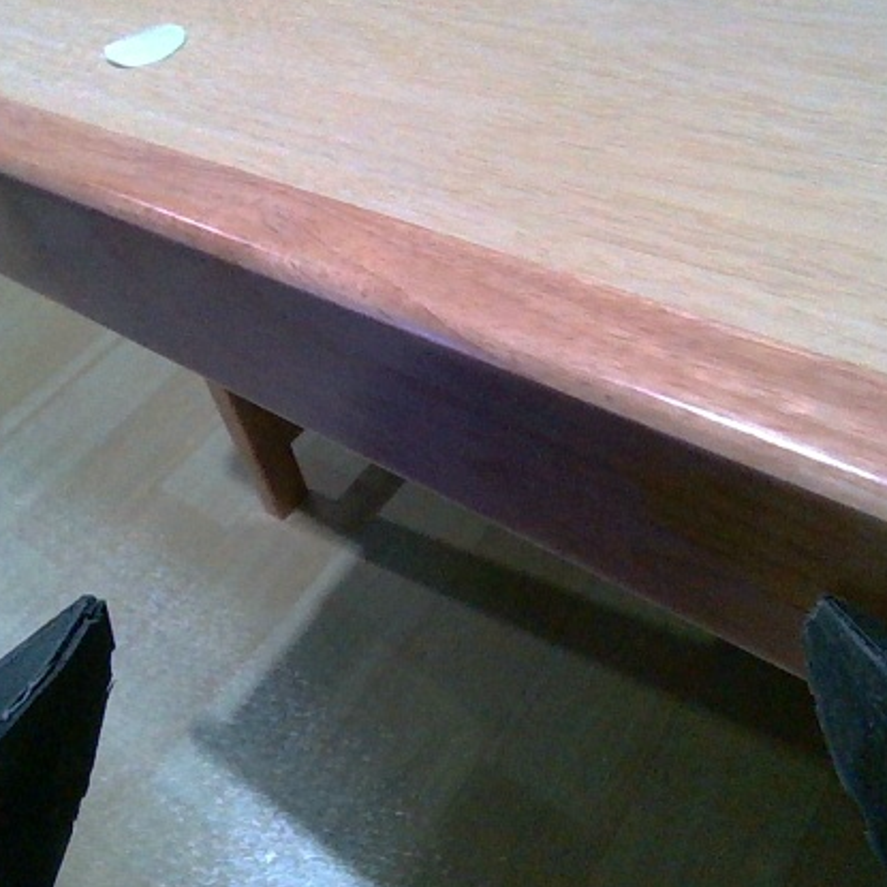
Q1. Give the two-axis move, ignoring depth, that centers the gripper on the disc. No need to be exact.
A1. left: 0.08 m, then up: 0.04 m

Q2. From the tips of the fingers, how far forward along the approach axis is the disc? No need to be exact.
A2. 0.20 m

